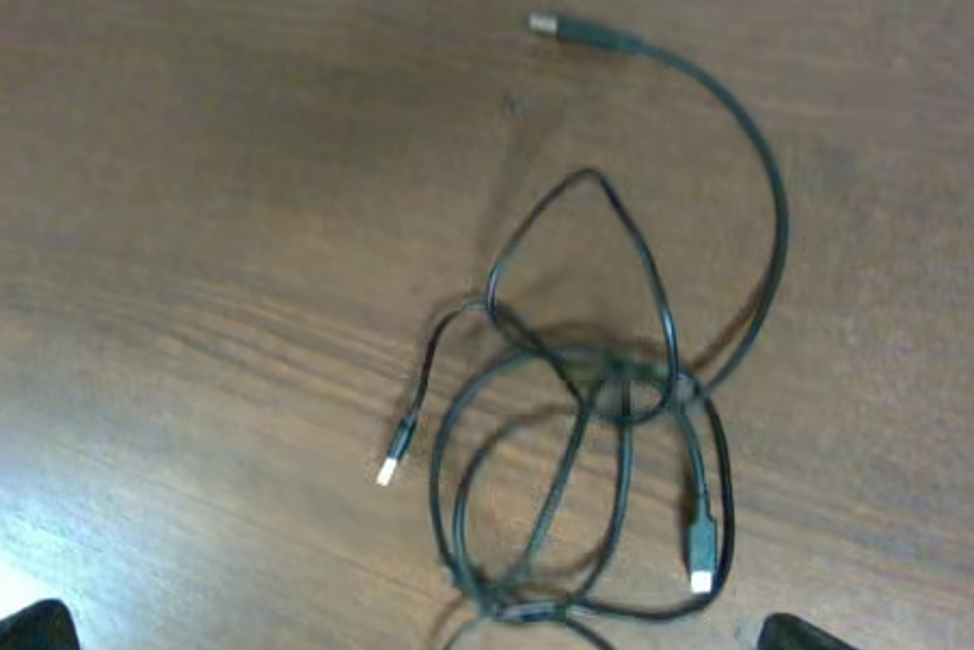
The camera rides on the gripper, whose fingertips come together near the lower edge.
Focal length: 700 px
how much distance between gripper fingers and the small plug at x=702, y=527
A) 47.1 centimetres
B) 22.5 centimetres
B
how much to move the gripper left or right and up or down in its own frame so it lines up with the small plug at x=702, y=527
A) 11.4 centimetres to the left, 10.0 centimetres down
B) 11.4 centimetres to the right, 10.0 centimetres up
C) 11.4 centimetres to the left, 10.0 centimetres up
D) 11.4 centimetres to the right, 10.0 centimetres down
D
